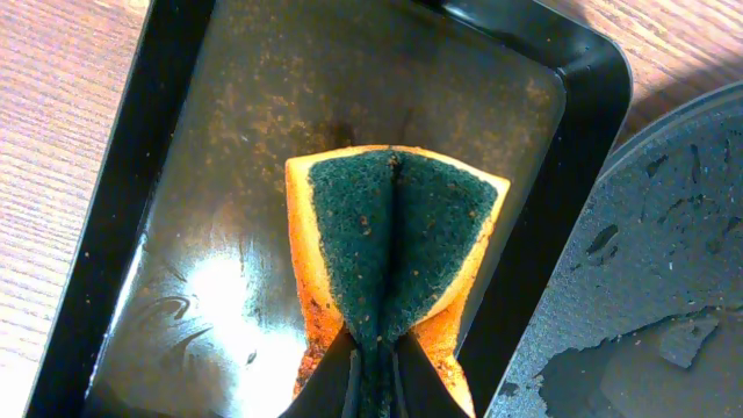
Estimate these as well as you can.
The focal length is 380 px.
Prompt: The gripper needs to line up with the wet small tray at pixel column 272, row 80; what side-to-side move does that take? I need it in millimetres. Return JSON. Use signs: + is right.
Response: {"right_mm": -46}

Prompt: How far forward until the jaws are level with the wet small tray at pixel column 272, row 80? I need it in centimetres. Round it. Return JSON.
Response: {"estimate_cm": 11}

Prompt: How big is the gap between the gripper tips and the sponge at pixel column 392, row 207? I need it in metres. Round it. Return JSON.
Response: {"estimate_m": 0.04}

